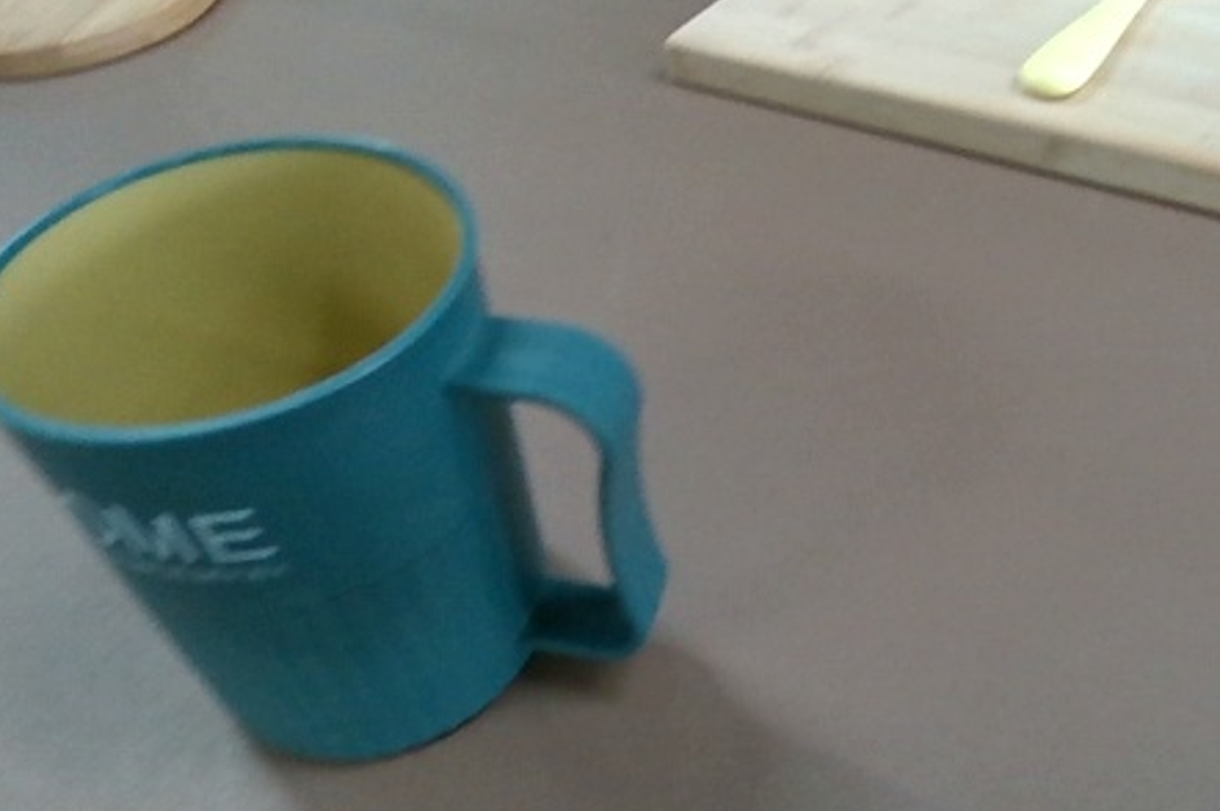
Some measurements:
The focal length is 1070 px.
**Which way does the mug need to move, left or right, to be horizontally centred in the photo?
[A] left [B] right**
B

**Is the mug narrow enough relative to a 3 cm gripper opening?
[A] Yes [B] No**
B

